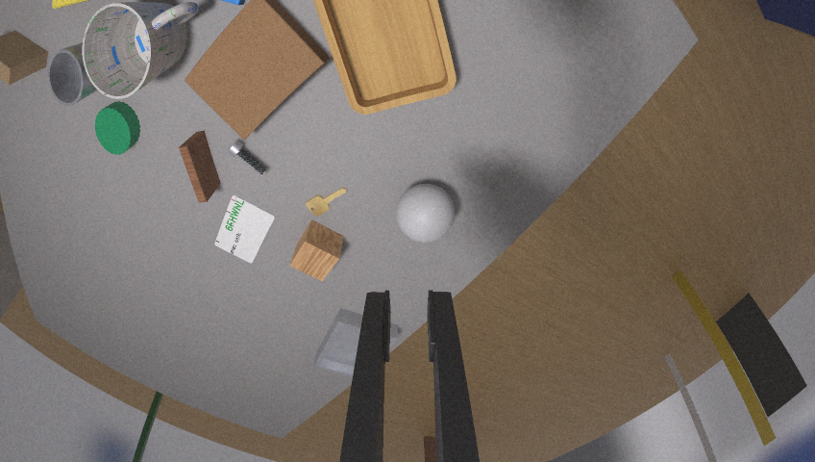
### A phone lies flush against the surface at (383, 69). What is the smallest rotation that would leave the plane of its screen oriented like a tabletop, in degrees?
about 0°

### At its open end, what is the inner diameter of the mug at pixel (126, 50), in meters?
about 0.08m

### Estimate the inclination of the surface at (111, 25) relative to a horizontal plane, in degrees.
about 84°

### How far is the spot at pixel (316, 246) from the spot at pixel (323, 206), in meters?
about 0.04m

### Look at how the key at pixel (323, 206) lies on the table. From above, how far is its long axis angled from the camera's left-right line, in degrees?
about 31°

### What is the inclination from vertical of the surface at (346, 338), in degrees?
about 90°

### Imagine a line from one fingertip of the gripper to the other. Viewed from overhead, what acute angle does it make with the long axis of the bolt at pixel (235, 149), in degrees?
about 48°

